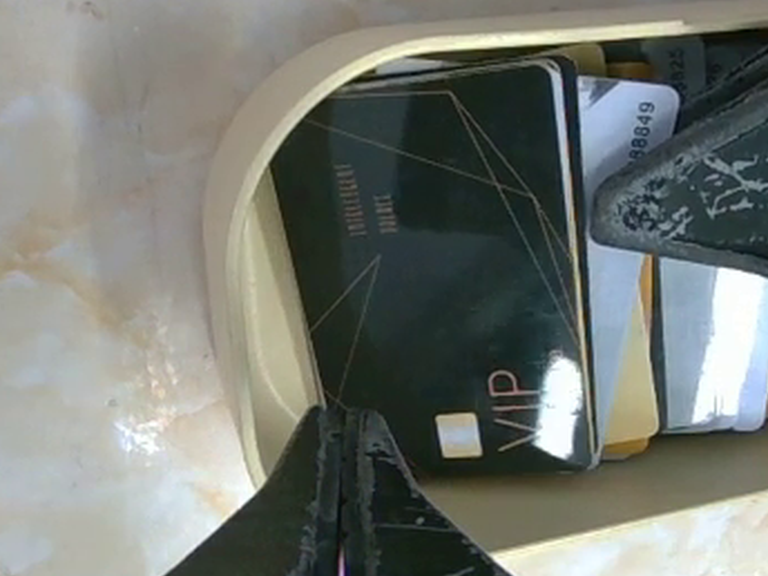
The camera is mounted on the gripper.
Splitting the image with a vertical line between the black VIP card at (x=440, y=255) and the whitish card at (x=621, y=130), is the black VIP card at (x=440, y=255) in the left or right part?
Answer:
left
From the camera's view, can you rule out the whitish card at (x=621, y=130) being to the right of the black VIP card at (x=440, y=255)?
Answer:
no
